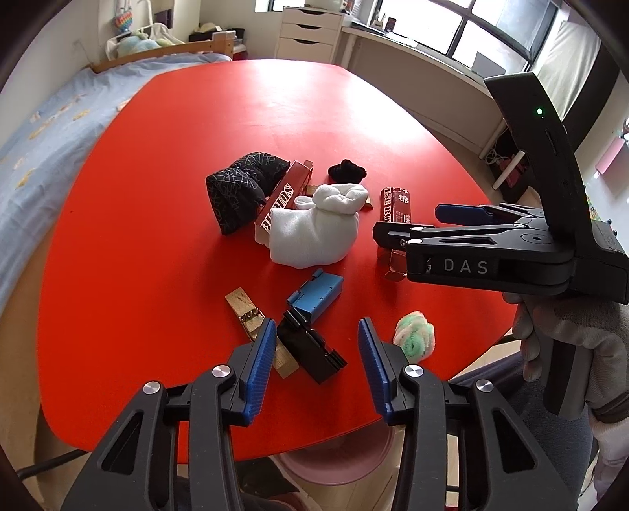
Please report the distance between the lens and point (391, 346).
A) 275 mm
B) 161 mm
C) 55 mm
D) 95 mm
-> D
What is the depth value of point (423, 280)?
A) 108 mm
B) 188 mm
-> A
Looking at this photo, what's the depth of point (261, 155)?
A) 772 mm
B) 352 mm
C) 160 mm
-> C
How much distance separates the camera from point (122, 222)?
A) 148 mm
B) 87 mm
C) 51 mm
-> A
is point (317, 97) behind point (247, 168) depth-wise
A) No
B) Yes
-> B
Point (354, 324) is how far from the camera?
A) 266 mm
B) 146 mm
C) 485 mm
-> B
